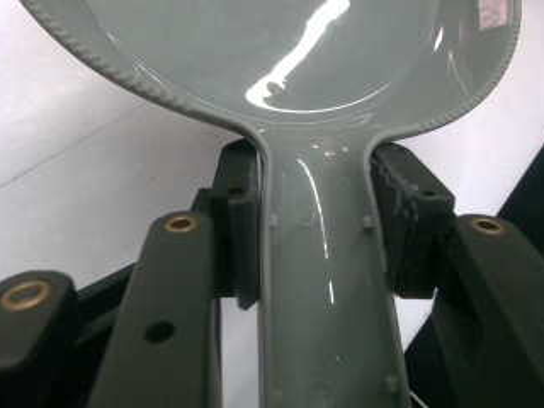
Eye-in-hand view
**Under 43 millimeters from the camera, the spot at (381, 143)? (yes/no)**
No

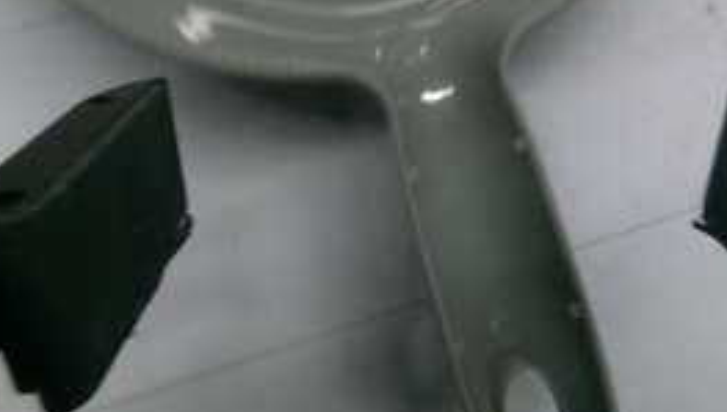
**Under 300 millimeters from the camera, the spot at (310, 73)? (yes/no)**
Yes

